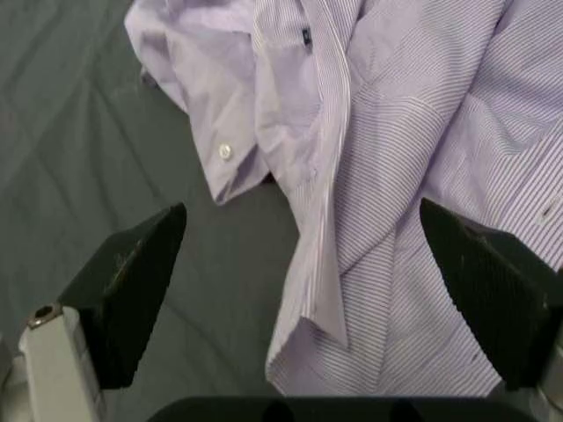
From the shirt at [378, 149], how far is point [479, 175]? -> approx. 6.4 centimeters
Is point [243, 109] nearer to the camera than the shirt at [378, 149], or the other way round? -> the shirt at [378, 149]
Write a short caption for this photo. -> A crumpled striped shirt lies between the open fingers of a gripper.
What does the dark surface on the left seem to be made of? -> Dark grey fabric
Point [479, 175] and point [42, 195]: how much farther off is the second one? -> approx. 10.9 centimeters
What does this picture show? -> It shows a pale purple and white striped shirt bunched up on a dark grey cloth, with two black gripper fingers reaching in from the sides.
